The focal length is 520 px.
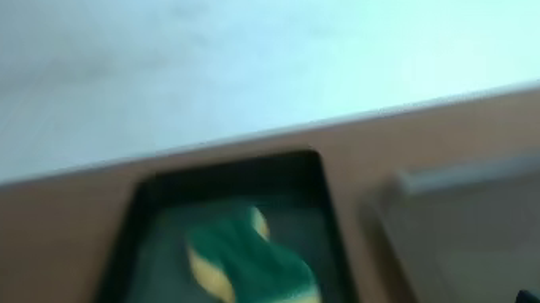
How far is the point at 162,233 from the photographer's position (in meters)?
0.491

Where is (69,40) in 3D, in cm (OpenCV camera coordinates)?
(-23.0, -12.7, 58.1)

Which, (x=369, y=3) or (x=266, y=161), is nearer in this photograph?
(x=266, y=161)

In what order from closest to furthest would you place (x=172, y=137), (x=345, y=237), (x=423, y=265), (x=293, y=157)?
(x=423, y=265), (x=345, y=237), (x=293, y=157), (x=172, y=137)

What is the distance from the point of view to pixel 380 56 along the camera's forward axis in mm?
619

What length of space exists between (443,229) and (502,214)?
5.2 cm

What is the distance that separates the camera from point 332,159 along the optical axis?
0.569m

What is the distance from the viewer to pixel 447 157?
0.534 m

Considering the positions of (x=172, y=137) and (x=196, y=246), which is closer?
(x=196, y=246)

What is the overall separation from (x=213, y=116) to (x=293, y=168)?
16.6 cm

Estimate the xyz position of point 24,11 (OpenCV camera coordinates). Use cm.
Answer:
(-27.4, -15.6, 56.3)

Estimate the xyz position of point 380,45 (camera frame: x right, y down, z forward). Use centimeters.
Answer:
(13.1, -12.7, 61.3)

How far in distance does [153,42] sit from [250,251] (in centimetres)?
30.1

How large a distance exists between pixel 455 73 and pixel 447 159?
0.514 ft

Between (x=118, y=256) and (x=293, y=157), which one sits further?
(x=293, y=157)

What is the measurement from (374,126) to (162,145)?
0.862 feet

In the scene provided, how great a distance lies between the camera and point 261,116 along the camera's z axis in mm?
644

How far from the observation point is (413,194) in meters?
0.486

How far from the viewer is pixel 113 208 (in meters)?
0.557

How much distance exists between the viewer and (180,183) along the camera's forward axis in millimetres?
522

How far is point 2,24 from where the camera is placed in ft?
1.864

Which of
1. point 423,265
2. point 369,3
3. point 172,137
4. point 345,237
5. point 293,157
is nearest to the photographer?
point 423,265

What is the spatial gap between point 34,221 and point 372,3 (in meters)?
0.450
